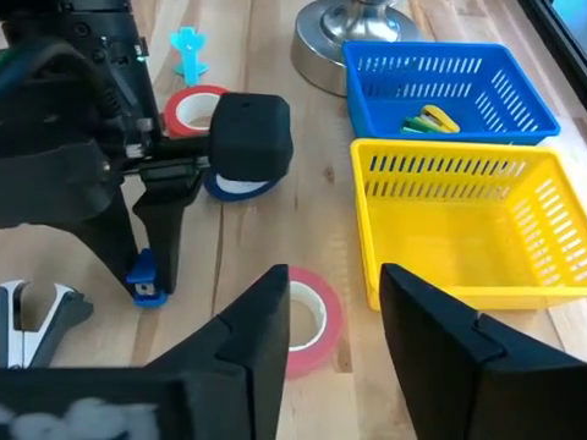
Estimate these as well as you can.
1. To stop the red tape roll located at 312,292 from being pushed sideways into the blue tape roll located at 223,194, which side of the red tape roll located at 312,292 should a stopper go on, left or right, as the camera sees it?
A. left
B. right
A.
2. If you index the photo as a matrix with rows counted from the top, does the red tape roll located at 312,292 sit in an earlier row than the blue tape roll located at 223,194?
A. yes
B. no
B.
3. If the camera were pointing due north, would the blue tape roll located at 223,194 be east or west of the red tape roll located at 312,292?
A. west
B. east
A.
4. To drag the yellow tray located at 472,218 toward the middle of the image, which side of it do you hold, right or left?
A. right
B. left
B.
